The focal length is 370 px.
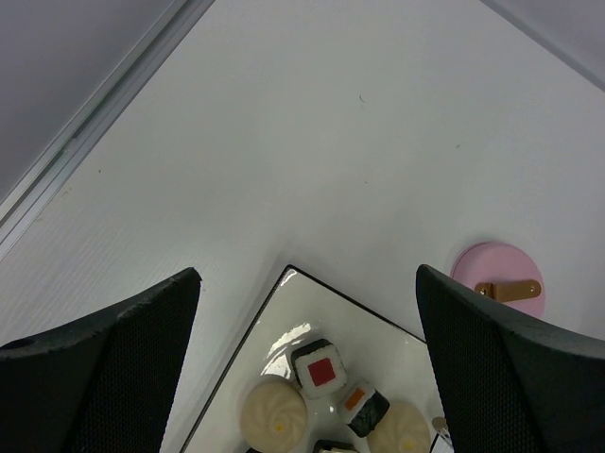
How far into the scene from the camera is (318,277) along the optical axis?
0.378 m

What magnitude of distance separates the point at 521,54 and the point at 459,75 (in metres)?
0.104

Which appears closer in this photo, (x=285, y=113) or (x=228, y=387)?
(x=228, y=387)

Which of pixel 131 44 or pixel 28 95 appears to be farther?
pixel 131 44

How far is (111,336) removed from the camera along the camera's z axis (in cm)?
8.3

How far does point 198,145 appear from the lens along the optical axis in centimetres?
37.4

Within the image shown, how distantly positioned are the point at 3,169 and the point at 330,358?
343 millimetres

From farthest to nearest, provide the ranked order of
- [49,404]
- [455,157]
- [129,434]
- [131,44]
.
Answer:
[455,157], [131,44], [129,434], [49,404]

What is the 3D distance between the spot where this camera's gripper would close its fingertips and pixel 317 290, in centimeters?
21.8

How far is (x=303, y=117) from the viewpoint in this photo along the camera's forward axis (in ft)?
1.324

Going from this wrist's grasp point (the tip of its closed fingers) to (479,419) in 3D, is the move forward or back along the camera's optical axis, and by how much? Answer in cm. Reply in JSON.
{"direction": "back", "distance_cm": 5.7}

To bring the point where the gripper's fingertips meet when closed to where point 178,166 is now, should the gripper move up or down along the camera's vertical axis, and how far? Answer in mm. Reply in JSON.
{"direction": "up", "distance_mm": 79}

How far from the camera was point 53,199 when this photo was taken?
1.107ft

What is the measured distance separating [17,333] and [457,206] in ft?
1.477

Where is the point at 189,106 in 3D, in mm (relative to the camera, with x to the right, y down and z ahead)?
(-121, -125, 379)

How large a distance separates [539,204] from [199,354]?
1.395 ft

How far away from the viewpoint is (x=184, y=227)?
0.358 m

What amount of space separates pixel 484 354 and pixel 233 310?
11.52 inches

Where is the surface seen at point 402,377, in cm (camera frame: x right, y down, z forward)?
(9.4, 15.0, 36.8)

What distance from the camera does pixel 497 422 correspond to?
0.273 ft

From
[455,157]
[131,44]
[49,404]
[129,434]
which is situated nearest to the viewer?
[49,404]

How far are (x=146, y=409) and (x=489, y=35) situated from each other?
56.0 cm

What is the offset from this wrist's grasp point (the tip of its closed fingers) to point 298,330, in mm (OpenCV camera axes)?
(-7, 80, 204)

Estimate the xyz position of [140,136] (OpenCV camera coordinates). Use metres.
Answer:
(-0.165, -0.090, 0.363)

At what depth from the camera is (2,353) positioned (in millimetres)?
66

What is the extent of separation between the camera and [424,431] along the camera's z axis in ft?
1.114

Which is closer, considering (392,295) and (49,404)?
(49,404)
